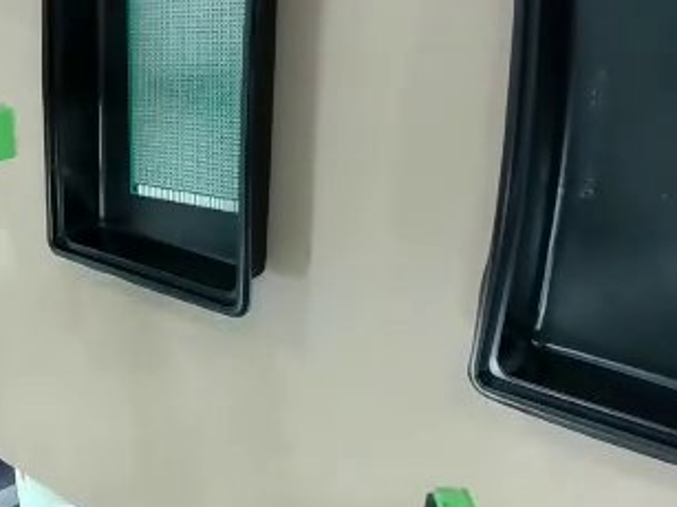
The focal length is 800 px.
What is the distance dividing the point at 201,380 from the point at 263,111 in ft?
0.492

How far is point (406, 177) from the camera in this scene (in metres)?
0.308

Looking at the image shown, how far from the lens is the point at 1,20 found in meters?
0.436

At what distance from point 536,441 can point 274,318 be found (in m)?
0.133

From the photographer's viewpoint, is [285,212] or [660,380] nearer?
[660,380]

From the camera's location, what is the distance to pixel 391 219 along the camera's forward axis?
316 millimetres

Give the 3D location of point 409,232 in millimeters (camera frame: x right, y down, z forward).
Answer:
(28, -8, 312)

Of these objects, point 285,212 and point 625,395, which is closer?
point 625,395

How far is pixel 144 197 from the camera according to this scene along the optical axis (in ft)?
1.292

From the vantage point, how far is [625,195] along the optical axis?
0.257 meters

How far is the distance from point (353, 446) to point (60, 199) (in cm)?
19.5

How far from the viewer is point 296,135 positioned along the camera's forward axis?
333 millimetres

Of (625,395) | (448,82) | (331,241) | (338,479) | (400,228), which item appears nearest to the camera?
(625,395)

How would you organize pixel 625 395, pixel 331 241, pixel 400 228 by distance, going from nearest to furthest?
pixel 625 395 → pixel 400 228 → pixel 331 241

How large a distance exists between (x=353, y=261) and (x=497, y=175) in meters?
0.075

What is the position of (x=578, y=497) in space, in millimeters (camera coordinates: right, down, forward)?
(96, 93, 290)

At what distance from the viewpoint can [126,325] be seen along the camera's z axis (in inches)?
16.67

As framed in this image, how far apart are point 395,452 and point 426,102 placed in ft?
0.489

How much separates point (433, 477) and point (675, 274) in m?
0.137

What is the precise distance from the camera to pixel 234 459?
0.396 m

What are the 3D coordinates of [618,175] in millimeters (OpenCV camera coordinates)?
(96, -27, 257)

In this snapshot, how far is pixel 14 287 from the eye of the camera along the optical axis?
0.485 m
